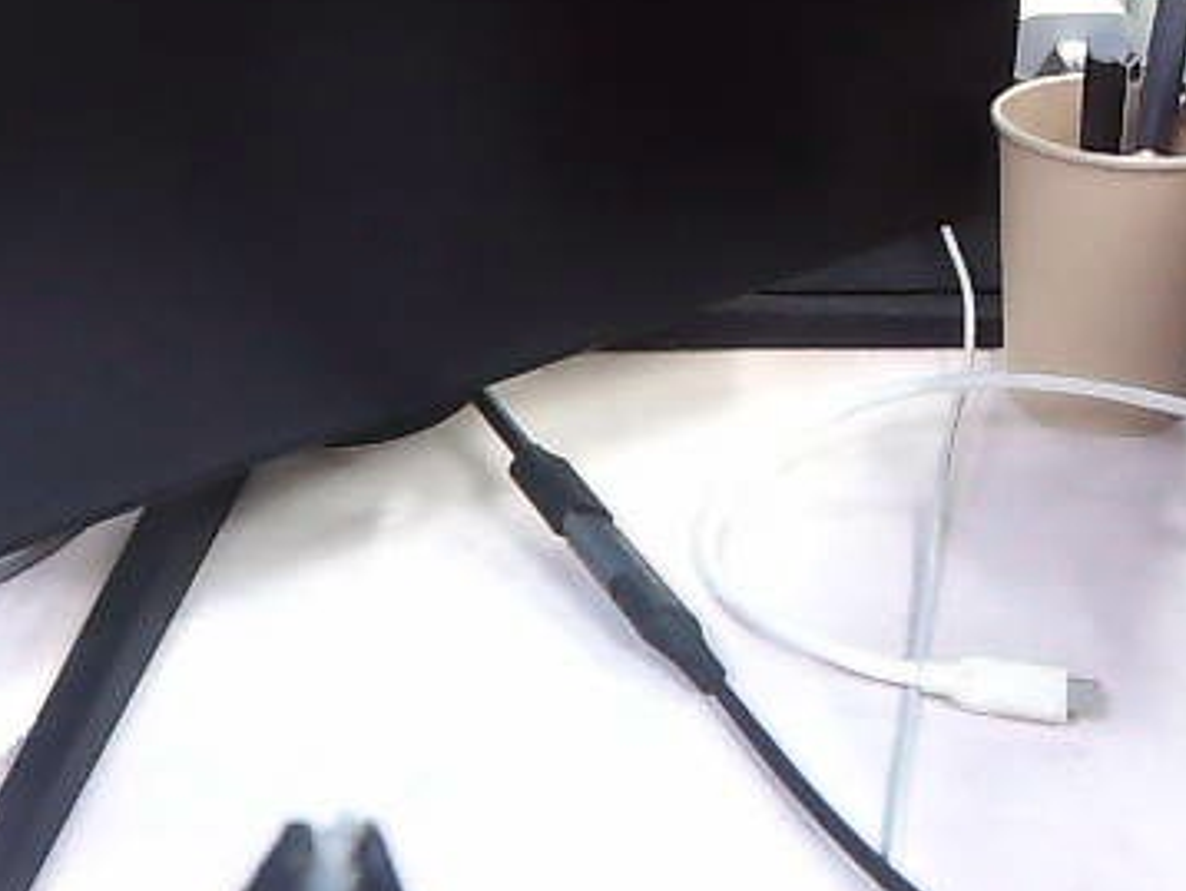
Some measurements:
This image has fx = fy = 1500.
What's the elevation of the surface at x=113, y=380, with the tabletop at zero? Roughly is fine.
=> About 8 centimetres.
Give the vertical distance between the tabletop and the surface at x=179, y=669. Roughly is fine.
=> About 0 centimetres.
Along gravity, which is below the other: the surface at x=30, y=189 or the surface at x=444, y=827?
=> The surface at x=444, y=827.
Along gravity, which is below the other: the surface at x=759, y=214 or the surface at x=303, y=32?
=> The surface at x=759, y=214.
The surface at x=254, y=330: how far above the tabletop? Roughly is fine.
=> About 8 centimetres.
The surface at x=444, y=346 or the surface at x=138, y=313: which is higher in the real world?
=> The surface at x=138, y=313.
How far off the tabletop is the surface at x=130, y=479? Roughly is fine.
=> About 5 centimetres.
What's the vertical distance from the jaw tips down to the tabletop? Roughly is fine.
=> About 17 centimetres.
